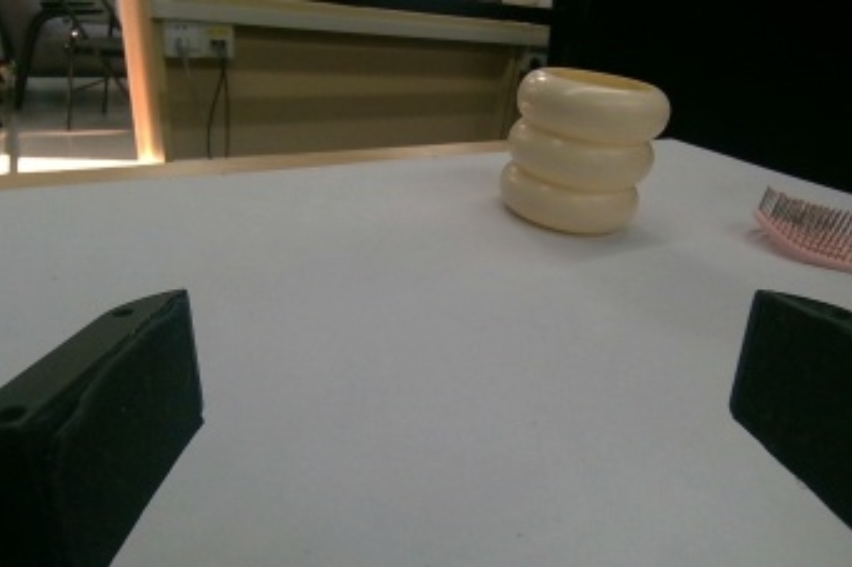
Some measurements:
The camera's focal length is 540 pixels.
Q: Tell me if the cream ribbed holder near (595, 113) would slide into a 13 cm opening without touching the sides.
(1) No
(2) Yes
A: (2)
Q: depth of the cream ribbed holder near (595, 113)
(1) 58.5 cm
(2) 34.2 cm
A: (2)
